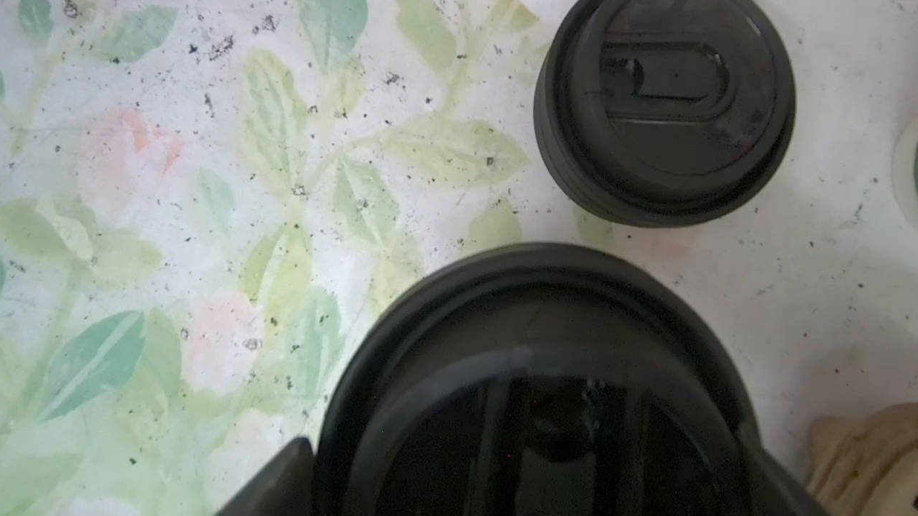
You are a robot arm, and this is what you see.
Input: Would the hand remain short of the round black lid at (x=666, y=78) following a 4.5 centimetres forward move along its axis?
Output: yep
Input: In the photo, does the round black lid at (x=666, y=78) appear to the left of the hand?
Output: nope
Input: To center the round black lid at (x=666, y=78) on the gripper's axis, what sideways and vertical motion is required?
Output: right by 4.9 centimetres, up by 4.6 centimetres
